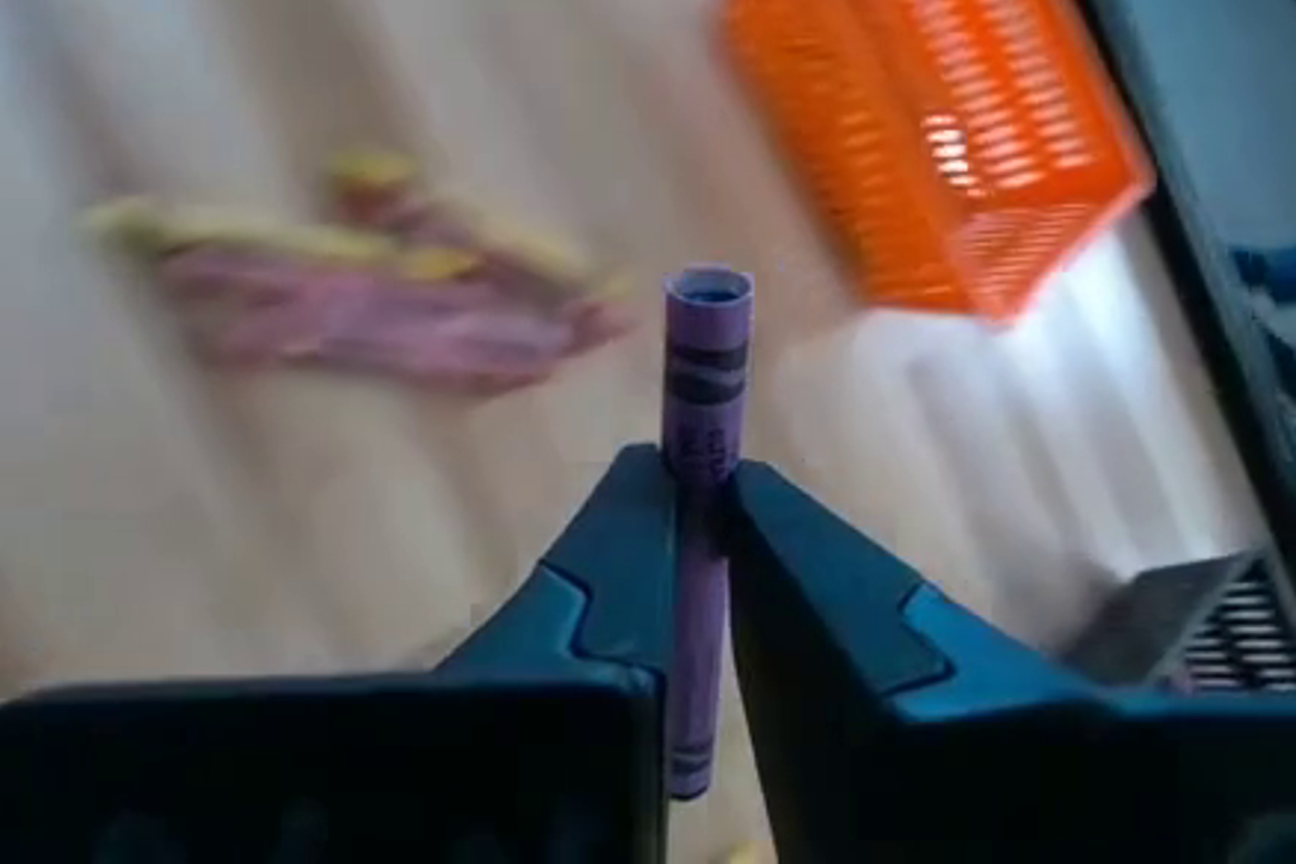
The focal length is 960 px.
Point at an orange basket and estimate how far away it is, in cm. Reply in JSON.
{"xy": [903, 34], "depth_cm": 37.6}
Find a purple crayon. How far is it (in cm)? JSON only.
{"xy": [708, 291], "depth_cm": 9.6}
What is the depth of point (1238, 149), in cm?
212.9
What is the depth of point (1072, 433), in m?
0.407
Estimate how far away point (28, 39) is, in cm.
22.8
